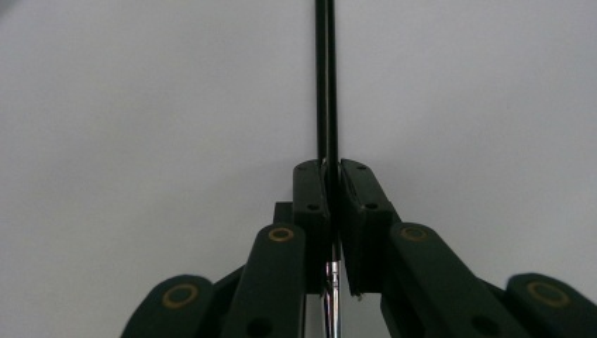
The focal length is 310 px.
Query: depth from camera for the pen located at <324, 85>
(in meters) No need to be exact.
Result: Somewhere near 0.11 meters.
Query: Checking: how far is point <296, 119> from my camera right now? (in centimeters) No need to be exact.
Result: 11 centimeters or so.
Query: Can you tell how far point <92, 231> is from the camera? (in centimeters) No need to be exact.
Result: Looks like 11 centimeters.
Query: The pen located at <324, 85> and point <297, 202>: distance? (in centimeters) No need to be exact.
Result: My estimate is 5 centimeters.
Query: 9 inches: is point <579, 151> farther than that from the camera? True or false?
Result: False
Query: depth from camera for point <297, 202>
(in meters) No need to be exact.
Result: Roughly 0.08 meters.
